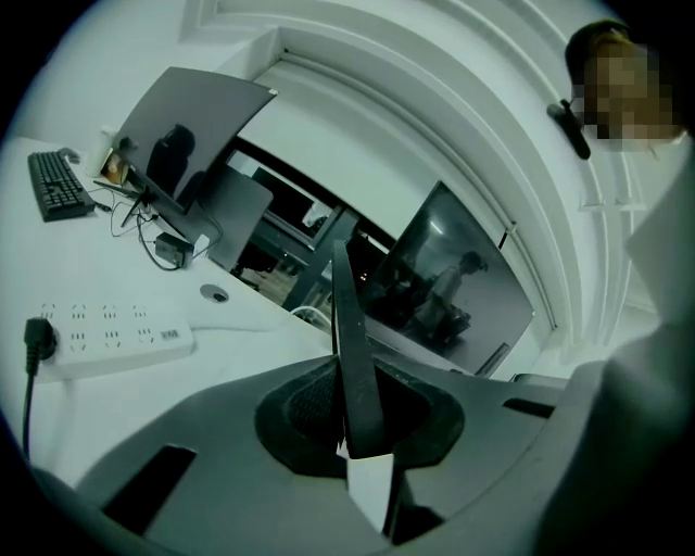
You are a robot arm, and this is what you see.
Of pixel (227,324) and pixel (252,222), the one farther from the camera is pixel (252,222).
The z-distance from the camera to pixel (323,138) is 59.9 cm.
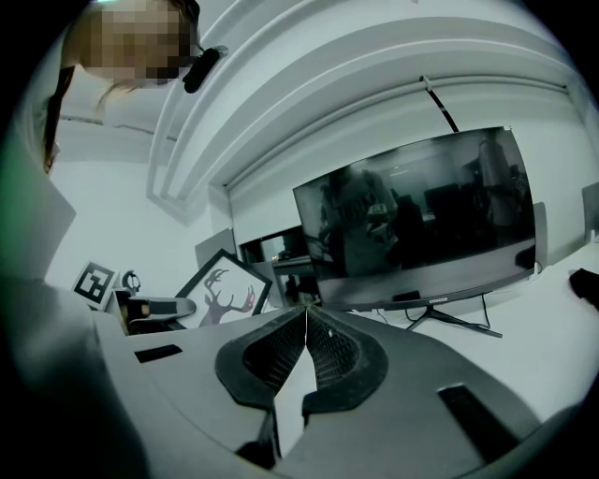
Of pixel (182,159) and pixel (389,287), the one farther from the camera is pixel (182,159).
The z-distance from the camera to pixel (231,180) is 117.9 cm.
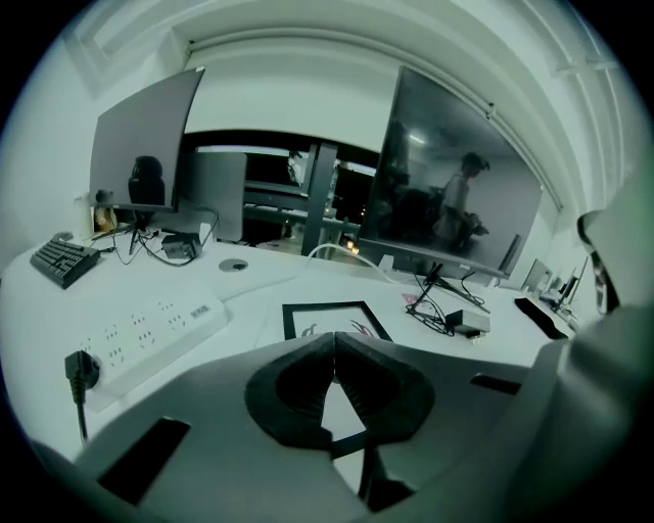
Of pixel (403,327) and pixel (314,224), the one farther from the camera is pixel (314,224).
The z-distance from the camera to pixel (272,196) is 67.1 cm.
